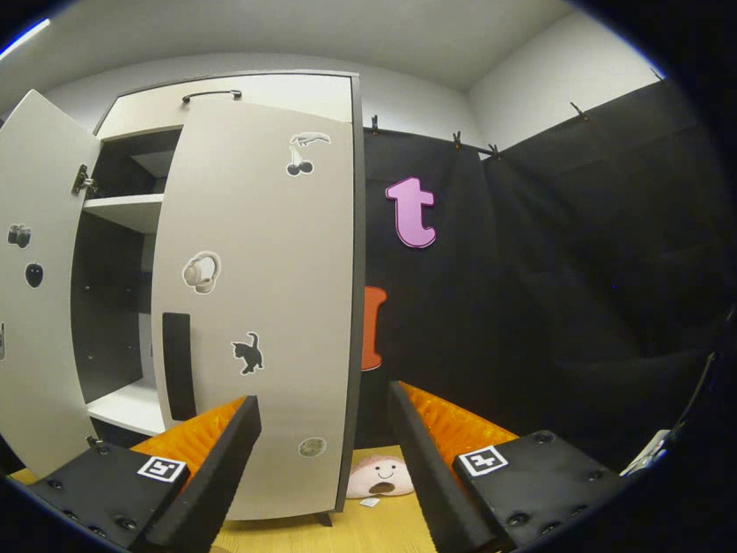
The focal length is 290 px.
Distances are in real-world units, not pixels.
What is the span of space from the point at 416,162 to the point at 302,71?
2.121ft

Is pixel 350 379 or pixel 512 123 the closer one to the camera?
pixel 350 379

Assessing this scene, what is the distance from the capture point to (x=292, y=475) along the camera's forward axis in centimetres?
37.9

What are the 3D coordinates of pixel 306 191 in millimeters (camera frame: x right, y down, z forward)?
(-96, -157, 429)

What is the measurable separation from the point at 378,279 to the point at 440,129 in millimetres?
1619

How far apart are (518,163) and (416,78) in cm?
163.9

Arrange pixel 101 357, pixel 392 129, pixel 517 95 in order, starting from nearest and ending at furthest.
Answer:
pixel 101 357 → pixel 392 129 → pixel 517 95

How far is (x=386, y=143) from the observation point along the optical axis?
1021 mm

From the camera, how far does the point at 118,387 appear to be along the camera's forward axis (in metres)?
0.402

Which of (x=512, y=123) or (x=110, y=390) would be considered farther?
(x=512, y=123)

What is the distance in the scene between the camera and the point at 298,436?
0.391 m

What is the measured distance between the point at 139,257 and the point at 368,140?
947 mm

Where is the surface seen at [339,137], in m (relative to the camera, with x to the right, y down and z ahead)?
(-0.043, -0.287, 0.455)

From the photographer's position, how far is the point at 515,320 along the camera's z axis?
3.182 ft

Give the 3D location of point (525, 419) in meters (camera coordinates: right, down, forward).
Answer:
(0.641, 0.613, 0.829)

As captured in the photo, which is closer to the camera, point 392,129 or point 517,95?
point 392,129

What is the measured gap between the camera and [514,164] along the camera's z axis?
998mm

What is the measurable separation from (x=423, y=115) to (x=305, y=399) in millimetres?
2153

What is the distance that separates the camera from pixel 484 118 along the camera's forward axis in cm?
177.4

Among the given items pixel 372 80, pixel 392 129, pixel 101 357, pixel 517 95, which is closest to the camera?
pixel 101 357

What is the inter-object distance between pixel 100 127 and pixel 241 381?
0.692 metres

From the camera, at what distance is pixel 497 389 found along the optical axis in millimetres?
982

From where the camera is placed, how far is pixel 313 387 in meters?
0.406
